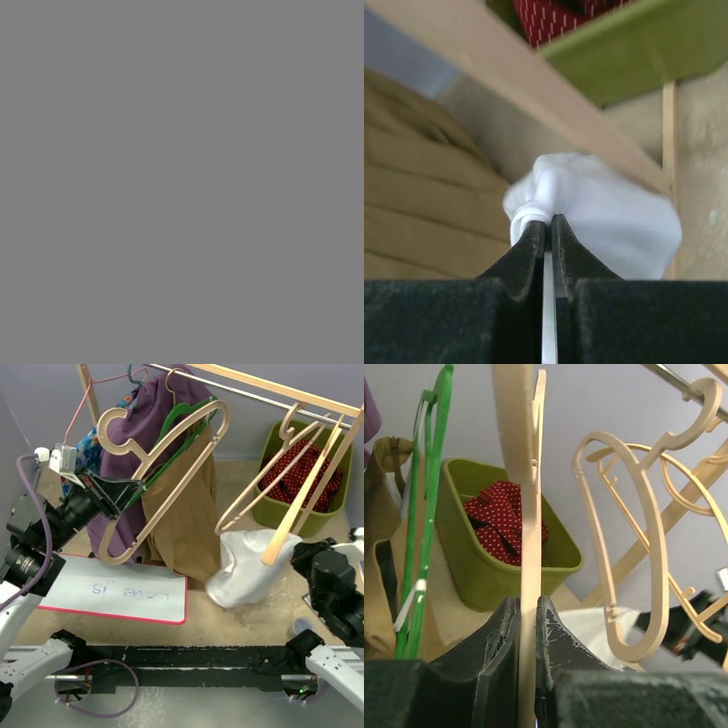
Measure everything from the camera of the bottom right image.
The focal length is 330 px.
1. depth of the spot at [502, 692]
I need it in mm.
About 65 millimetres from the camera.
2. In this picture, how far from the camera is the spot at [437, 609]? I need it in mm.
I'd say 665 millimetres.
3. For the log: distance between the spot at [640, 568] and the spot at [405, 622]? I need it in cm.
Just about 74.7 centimetres.
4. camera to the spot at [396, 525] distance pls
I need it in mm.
Maybe 312 millimetres.
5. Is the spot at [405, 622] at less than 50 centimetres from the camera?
Yes.
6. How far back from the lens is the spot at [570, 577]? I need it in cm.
Close to 98.8 centimetres.
